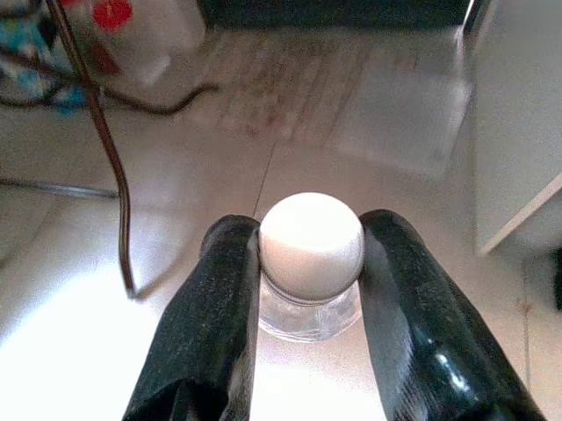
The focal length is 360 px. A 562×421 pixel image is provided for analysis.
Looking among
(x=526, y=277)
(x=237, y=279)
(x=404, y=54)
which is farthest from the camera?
(x=404, y=54)

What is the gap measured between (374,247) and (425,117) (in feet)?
3.023

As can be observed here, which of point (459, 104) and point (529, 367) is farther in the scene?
point (459, 104)

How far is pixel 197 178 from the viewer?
3.089ft

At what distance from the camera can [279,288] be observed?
88 millimetres

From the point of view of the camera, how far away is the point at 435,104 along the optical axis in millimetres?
912

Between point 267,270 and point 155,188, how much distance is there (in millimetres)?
928

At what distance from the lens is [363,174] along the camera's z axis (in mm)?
871

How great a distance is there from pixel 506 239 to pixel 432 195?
186mm

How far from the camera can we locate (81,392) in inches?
30.05

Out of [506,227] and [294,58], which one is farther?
[294,58]

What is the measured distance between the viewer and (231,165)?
94.4 centimetres

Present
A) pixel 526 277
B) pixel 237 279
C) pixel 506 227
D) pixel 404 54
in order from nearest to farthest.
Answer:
1. pixel 237 279
2. pixel 506 227
3. pixel 526 277
4. pixel 404 54

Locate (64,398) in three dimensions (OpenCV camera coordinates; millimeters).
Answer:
(-483, 413, 766)

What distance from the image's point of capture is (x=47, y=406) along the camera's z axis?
0.767 meters

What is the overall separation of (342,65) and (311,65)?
0.305 feet

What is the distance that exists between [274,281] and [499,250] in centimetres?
80.1

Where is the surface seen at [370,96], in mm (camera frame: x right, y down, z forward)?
(229, -309, 958)

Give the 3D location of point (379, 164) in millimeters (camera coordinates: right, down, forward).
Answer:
(232, -112, 875)

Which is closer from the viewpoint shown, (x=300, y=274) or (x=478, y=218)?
(x=300, y=274)

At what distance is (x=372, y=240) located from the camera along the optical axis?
0.272 feet

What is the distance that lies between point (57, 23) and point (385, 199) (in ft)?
2.370

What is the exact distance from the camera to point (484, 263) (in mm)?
737
